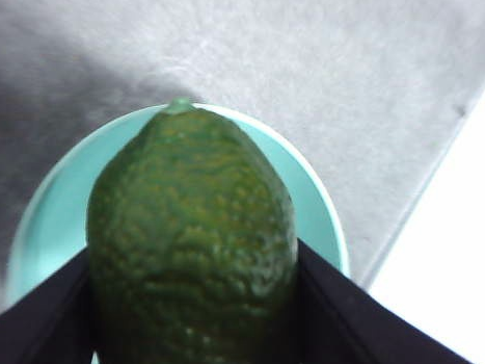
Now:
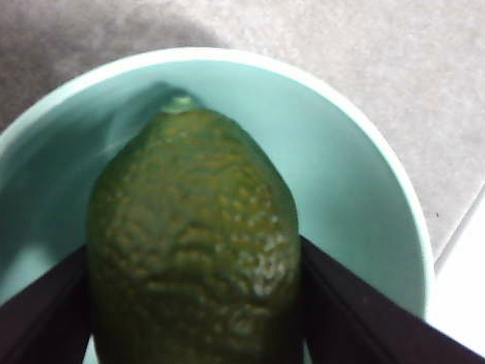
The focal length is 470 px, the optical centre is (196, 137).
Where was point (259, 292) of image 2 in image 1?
moved
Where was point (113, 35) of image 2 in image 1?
[128, 96]
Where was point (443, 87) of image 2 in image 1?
[368, 142]
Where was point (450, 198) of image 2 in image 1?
[376, 225]
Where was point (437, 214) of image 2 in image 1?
[366, 238]
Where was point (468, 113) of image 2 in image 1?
[388, 162]
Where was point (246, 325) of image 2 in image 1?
moved
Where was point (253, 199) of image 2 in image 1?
moved
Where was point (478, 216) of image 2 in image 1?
[399, 242]
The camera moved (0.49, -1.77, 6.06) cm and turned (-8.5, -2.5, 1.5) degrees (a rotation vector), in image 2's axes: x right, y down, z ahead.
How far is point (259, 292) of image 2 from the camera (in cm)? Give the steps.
In image 1: it moved, so can't triangulate
Estimated depth ≈ 8.5 cm
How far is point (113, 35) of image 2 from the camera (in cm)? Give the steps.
In image 1: (128, 96)
Lens distortion: small
Without the rotation = (128, 96) rotated by (8.5, 2.5, -1.5) degrees = (145, 26)
Parallax in x = 145 − 113 = 32 px
Pixels from centre = 145 − 196 = -51 px
Depth = (focal length × move right − pixels from centre × move ahead) ÷ parallax = (470 × 0.49 − (-51) × 6.06) ÷ 32 = (230.3 − (-309.06)) ÷ 32 = 539.36 ÷ 32 = 16.9 cm
